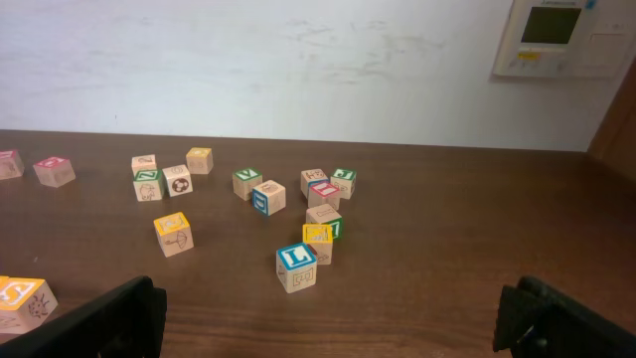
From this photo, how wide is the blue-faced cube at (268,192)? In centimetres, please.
Roughly 4.6 centimetres
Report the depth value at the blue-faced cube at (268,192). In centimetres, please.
Roughly 40.1 centimetres
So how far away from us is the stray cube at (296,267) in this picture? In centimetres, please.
Roughly 29.3 centimetres
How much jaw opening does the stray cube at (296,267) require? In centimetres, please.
Roughly 4.1 centimetres
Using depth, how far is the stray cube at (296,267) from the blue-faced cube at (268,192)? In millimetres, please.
Roughly 132 millimetres
